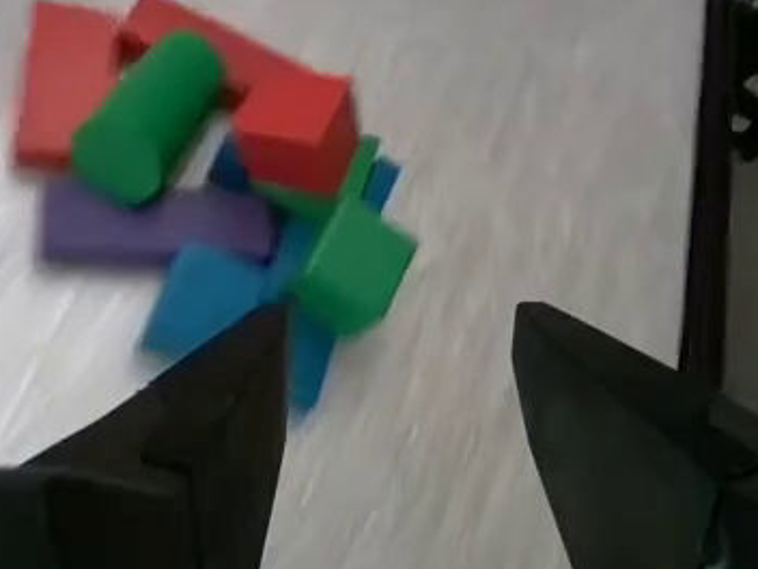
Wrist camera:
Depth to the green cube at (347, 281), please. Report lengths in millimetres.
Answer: 212 mm
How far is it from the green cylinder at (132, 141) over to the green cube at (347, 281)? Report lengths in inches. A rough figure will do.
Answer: 3 in
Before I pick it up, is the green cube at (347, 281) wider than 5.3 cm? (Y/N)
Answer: N
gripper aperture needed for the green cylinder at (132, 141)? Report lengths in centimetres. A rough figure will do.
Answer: 3 cm
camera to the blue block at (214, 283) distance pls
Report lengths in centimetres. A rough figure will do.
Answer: 21 cm
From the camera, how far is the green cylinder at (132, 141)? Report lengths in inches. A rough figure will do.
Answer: 8 in
